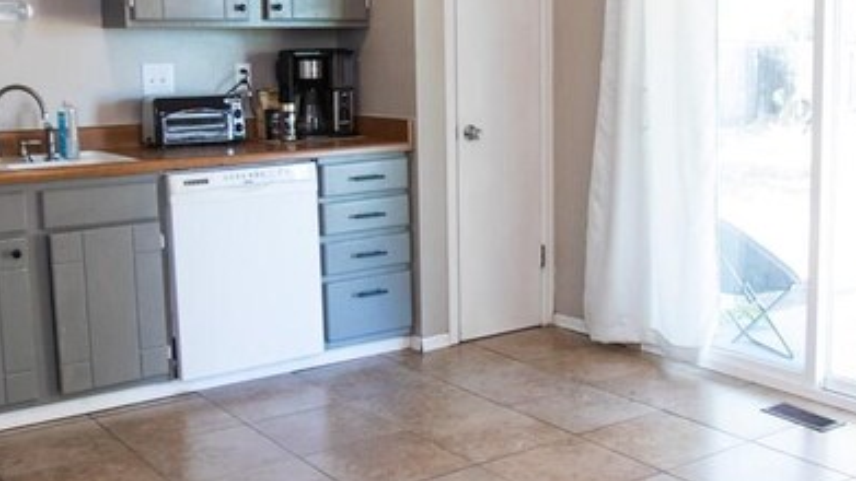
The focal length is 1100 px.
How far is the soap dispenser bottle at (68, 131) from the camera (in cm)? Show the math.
Endpoints: (65, 102), (69, 160)
Real span ~ 23.4 cm
Span in the image = sqrt((69 - 65)**2 + (160 - 102)**2) = 58 px
Distance = focal length * real span / span in the image = 1100 * 23.4 / 58 = 443.8 cm
